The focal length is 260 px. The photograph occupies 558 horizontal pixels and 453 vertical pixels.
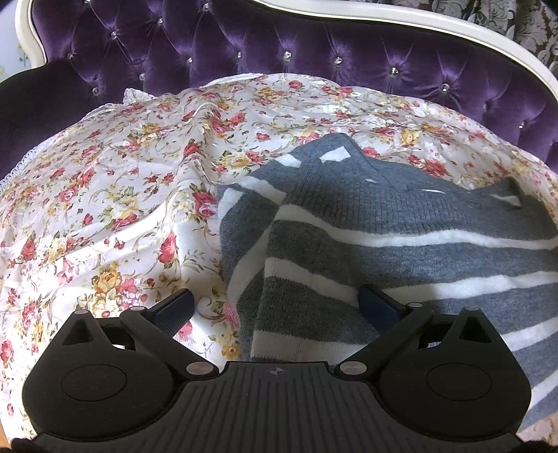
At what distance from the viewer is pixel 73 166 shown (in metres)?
0.26

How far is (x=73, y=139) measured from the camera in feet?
1.04

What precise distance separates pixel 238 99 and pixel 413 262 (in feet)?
1.05

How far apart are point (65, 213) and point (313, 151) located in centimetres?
26.2

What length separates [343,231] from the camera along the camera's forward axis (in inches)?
6.59

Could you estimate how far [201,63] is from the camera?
16.62 inches

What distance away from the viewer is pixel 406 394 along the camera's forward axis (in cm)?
4.6

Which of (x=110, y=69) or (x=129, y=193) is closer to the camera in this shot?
(x=129, y=193)

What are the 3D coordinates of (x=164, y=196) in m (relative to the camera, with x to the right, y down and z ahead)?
(-0.100, -0.032, 0.216)

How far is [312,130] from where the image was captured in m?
0.27

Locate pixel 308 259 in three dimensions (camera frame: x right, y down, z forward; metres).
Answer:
(0.018, 0.015, 0.144)

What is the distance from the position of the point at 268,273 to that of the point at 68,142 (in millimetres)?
425

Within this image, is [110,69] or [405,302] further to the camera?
[110,69]

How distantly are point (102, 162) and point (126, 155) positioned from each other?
0.03 meters

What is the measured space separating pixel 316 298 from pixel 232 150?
189mm

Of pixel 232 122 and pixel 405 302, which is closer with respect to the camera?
pixel 405 302

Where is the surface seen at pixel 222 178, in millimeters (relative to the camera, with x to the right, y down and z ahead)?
(-48, -48, 228)

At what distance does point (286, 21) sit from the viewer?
0.36 meters

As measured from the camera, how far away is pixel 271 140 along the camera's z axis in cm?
26.1

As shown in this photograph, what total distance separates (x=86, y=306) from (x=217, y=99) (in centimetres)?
31.5

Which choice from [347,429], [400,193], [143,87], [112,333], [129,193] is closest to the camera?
[347,429]

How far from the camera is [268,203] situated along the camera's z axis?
187 mm

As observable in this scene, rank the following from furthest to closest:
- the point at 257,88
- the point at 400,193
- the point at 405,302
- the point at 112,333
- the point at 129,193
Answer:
the point at 257,88, the point at 129,193, the point at 400,193, the point at 405,302, the point at 112,333
